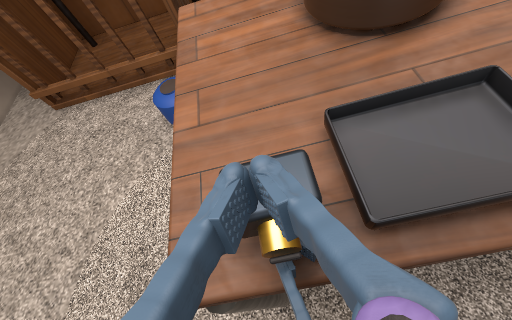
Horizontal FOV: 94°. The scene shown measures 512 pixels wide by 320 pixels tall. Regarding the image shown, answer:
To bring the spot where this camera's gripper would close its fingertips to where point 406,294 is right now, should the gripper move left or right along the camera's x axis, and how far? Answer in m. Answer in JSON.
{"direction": "right", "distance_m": 0.036}

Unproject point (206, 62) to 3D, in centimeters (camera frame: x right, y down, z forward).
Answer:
(-10.1, -19.8, 48.6)

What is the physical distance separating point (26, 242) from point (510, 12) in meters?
2.039

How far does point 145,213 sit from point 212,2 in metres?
1.046

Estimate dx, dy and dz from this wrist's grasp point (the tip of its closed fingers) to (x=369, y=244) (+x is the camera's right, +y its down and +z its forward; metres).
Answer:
(0.123, 0.080, 0.121)

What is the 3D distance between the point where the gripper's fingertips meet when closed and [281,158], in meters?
0.093

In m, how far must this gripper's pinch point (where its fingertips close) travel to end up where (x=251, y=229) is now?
0.103

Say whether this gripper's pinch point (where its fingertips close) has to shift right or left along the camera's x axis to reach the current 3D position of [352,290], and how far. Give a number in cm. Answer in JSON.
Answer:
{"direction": "right", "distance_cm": 2.6}

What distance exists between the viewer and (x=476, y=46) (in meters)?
0.360

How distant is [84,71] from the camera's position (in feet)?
6.664

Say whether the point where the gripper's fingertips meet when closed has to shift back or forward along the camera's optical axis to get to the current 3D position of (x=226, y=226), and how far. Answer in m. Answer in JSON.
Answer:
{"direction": "back", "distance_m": 0.036}

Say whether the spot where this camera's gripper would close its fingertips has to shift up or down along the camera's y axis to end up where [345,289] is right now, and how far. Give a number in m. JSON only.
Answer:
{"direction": "down", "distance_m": 0.025}

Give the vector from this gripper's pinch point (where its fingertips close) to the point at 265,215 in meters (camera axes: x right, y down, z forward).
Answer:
(0.010, 0.036, 0.067)

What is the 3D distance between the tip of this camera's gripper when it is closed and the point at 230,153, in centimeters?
22.6

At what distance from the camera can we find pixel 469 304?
0.801m

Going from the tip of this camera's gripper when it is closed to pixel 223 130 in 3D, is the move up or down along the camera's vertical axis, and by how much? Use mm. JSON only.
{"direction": "up", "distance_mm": 58}

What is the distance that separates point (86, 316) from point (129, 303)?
20.5 centimetres

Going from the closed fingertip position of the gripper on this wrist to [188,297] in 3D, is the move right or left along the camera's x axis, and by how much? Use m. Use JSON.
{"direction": "left", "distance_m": 0.021}

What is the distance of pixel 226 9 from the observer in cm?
57.7

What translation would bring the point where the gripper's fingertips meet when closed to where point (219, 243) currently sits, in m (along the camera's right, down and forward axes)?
(-0.014, 0.025, -0.034)
